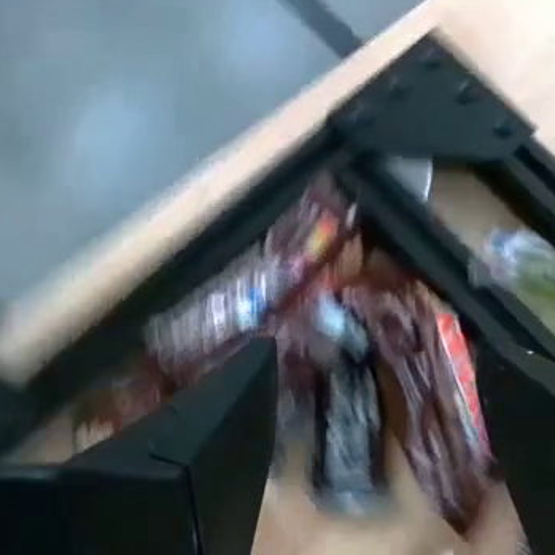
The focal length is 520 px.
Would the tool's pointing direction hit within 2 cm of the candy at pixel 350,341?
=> No
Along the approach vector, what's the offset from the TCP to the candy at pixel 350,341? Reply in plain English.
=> Around 6.5 cm to go.
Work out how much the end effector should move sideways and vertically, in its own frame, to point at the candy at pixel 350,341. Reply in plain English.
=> It's 0.6 cm left and 3.2 cm down in the gripper's frame.
